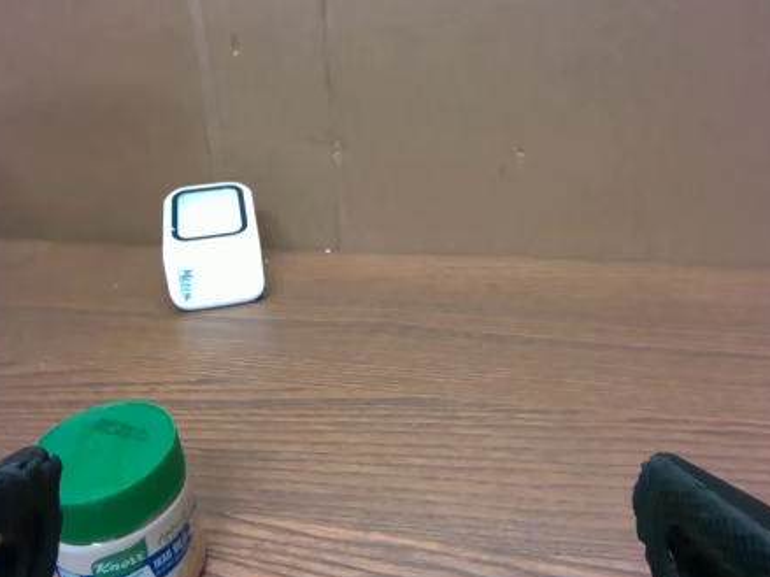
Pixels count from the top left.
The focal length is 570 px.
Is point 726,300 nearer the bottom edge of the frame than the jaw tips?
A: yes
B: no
B
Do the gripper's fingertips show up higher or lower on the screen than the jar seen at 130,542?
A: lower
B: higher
B
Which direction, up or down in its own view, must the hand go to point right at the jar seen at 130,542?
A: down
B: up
A
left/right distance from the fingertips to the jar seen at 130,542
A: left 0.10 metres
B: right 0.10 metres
A
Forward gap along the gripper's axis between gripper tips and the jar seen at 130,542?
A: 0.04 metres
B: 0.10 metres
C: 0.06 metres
B
